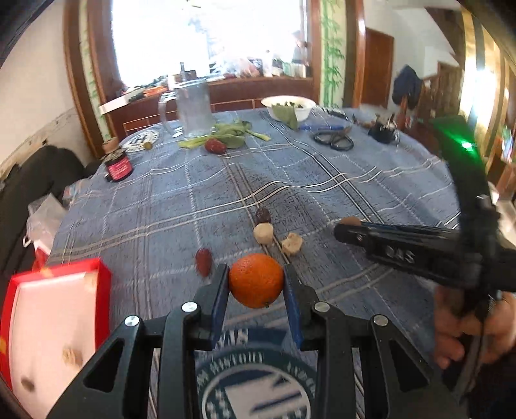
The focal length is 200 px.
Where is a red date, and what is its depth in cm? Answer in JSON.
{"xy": [204, 260], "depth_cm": 19.4}
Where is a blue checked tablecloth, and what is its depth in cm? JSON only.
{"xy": [322, 199], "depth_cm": 25.1}
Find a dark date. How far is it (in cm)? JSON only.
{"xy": [262, 215], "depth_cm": 23.2}
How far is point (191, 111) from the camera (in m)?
0.375
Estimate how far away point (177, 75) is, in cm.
77.3
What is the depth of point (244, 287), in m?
0.101
